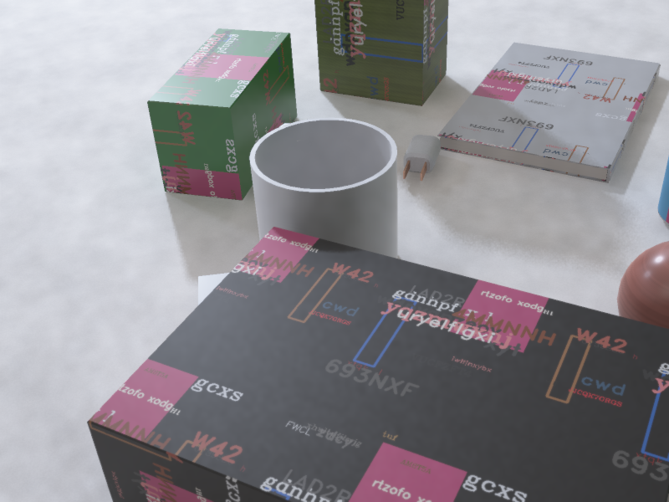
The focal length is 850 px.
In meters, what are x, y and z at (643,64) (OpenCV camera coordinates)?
(0.269, -0.163, 0.736)

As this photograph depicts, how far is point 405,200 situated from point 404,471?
298mm

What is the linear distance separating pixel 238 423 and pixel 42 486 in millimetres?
125

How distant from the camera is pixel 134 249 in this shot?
570 millimetres

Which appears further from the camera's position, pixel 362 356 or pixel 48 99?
pixel 48 99

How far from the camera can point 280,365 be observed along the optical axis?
15.09 inches

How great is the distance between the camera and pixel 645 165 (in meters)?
0.625

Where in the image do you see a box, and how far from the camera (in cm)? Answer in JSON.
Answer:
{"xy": [222, 111], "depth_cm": 57.1}

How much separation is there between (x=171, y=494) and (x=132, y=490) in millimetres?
26

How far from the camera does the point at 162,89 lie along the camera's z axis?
59.6 cm

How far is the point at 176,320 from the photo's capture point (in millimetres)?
508

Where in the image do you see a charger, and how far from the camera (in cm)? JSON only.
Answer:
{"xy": [421, 155], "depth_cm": 62.1}

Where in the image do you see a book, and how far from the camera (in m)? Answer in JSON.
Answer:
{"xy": [554, 110], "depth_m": 0.674}

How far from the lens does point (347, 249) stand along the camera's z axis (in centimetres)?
45.2

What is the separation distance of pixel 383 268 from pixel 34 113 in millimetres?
440

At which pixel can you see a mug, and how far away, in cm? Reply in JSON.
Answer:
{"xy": [327, 166], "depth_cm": 55.1}

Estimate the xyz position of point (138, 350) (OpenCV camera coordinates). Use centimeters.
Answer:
(-11.3, 5.7, 48.9)

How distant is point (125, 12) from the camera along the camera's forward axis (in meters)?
0.933

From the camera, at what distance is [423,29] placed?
26.64 inches

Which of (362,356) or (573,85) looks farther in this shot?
(573,85)
